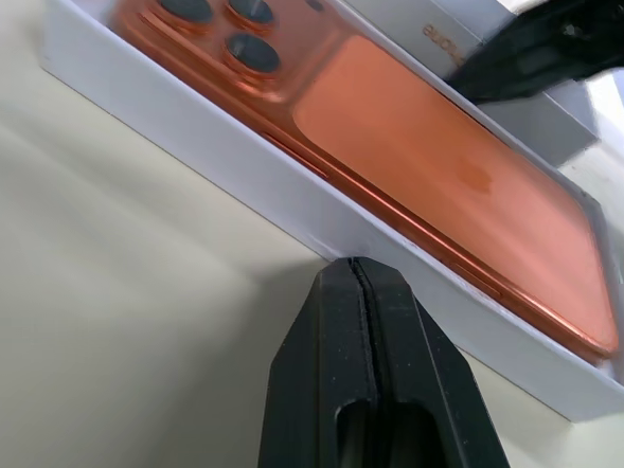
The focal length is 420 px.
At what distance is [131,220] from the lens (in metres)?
0.088

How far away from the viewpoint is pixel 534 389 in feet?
0.369

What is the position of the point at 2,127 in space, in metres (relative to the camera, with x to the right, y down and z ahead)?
(-0.066, -0.023, 0.088)

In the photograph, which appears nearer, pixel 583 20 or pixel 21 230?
pixel 21 230

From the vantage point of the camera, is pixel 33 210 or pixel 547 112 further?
pixel 547 112

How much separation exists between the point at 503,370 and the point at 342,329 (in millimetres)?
70

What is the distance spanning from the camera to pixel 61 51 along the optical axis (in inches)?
3.64

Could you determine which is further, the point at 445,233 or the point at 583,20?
the point at 583,20

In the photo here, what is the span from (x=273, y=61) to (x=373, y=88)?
0.120 ft

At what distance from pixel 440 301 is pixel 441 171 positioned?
0.127 ft

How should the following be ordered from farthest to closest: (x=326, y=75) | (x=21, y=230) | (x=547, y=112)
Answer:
1. (x=547, y=112)
2. (x=326, y=75)
3. (x=21, y=230)

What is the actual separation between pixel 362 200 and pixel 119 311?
0.057m

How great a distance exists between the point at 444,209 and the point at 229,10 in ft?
0.252

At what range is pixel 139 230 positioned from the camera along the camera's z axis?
88 millimetres

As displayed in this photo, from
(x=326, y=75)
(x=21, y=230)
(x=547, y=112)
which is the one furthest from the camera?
(x=547, y=112)

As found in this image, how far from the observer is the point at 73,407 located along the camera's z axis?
7.0cm

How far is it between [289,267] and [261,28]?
0.217ft

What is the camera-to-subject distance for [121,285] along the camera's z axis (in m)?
0.082

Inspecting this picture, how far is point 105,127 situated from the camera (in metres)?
0.098

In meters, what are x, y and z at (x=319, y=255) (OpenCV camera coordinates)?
(0.002, 0.006, 0.107)

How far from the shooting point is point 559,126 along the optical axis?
195 millimetres

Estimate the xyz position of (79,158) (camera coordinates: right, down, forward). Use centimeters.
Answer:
(-5.0, -1.6, 9.0)

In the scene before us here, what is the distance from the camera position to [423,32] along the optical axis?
0.673 feet
